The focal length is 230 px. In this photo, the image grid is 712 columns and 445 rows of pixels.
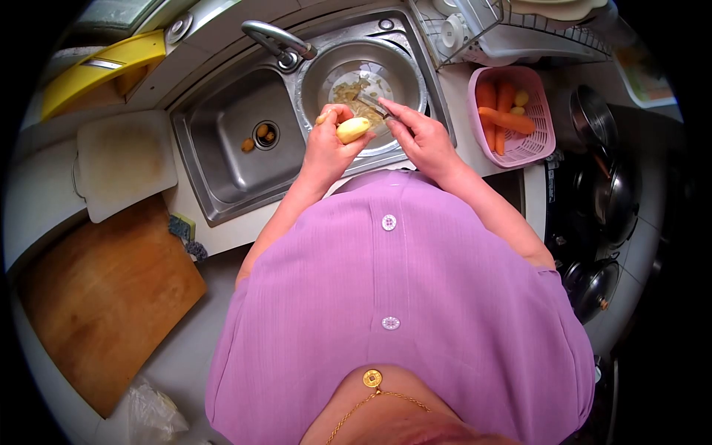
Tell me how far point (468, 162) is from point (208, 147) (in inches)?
31.25

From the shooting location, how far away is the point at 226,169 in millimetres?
691

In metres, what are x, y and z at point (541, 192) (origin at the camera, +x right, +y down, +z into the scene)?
(0.598, -0.137, 0.521)

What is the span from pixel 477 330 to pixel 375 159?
486 mm

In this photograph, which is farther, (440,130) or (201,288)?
(201,288)

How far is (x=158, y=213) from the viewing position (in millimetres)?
559

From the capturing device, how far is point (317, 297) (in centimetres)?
20.3

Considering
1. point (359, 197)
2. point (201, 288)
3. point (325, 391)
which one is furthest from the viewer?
point (201, 288)

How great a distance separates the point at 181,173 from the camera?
545 mm

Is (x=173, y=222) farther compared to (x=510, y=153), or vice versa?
(x=173, y=222)

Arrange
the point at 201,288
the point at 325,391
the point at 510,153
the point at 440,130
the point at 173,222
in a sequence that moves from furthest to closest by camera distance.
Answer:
the point at 201,288 > the point at 173,222 > the point at 510,153 > the point at 440,130 > the point at 325,391

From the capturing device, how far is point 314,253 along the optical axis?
8.43 inches

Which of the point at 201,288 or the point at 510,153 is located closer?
the point at 510,153

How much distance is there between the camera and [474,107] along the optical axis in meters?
0.37

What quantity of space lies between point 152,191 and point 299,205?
59.8 cm

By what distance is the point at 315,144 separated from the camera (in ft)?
0.92

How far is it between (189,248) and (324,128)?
61.0 centimetres

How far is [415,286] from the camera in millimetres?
187

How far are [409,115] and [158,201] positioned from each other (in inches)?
31.62

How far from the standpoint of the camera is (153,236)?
533 mm

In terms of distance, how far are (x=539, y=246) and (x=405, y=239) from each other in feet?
0.79

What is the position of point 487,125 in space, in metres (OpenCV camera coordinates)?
(0.319, -0.258, 0.419)

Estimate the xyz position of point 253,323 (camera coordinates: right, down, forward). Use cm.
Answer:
(-9.0, 8.0, 18.3)
